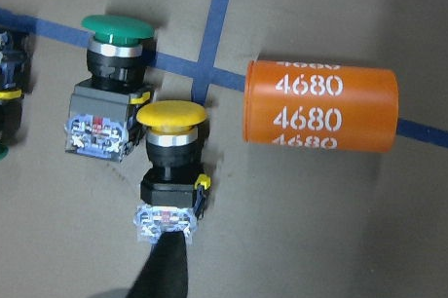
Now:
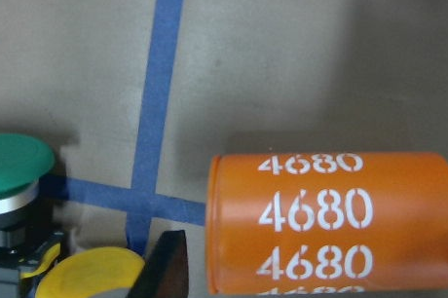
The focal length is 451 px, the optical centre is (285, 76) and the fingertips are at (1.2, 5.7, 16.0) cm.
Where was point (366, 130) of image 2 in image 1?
[353, 34]
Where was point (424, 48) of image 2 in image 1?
out of view
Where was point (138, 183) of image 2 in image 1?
[203, 59]
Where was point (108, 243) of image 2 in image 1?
[179, 98]
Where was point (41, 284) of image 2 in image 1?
[140, 110]
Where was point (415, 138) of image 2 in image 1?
[383, 42]
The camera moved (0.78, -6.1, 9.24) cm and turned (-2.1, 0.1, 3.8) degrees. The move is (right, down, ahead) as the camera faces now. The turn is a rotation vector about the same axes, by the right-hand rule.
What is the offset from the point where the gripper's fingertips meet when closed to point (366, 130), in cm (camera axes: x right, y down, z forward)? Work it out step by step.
Same point in image 1: (353, 34)
Lens distortion: small
Without the rotation = (353, 34) rotated by (2.1, -0.1, -3.8) degrees = (349, 13)
Parallax in y = 13 − 130 = -117 px
Pixels from centre = 13 − 76 = -63 px
Depth = (focal length × move down − pixels from centre × move ahead) ÷ parallax = (451 × (-6.1) − (-63) × 9.24) ÷ (-117) = (-2751.1 − (-582.12)) ÷ (-117) = -2168.98 ÷ (-117) = 18.5 cm
Right of the camera = (x − centre x) × depth ÷ focal length = (366 − 285) × 18.5 ÷ 451 = 3.3 cm
Down from the camera = (y − centre y) × depth ÷ focal length = (130 − 76) × 18.5 ÷ 451 = 2.2 cm
Offset = (right, down, depth) − fingertips = (3.3, 2.2, 18.5) − (1.2, 5.7, 16.0) = (2.1, -3.5, 2.5) cm
Would closing now pinch that exact spot? no
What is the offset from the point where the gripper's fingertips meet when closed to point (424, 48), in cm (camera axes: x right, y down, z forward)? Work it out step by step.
Same point in image 1: out of view, so can't triangulate
Estimated depth ≈ 17.4 cm
Right of the camera = (x − centre x) × depth ÷ focal length = (424 − 285) × 17.4 ÷ 451 = 5.4 cm
Down from the camera = (y − centre y) × depth ÷ focal length = (48 − 76) × 17.4 ÷ 451 = -1.1 cm
Offset = (right, down, depth) − fingertips = (5.4, -1.1, 17.4) − (1.2, 5.7, 16.0) = (4.2, -6.8, 1.4) cm
Would closing now pinch that exact spot? no
